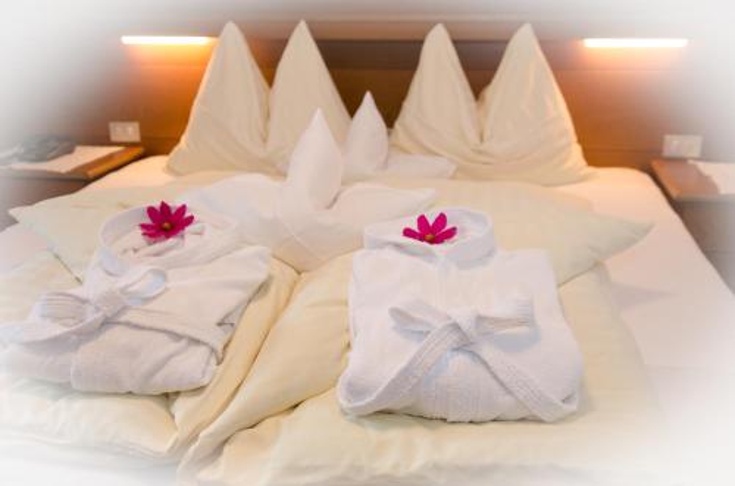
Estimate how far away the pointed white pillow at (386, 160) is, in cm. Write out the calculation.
Edge pixels: (344, 166), (456, 166)
Actual size ≈ 33.7 cm
Apparent size = 456 - 344 = 112 px
Focal length ≈ 640 px
Depth = focal length * actual size / apparent size = 640 * 33.7 / 112 = 192.6 cm
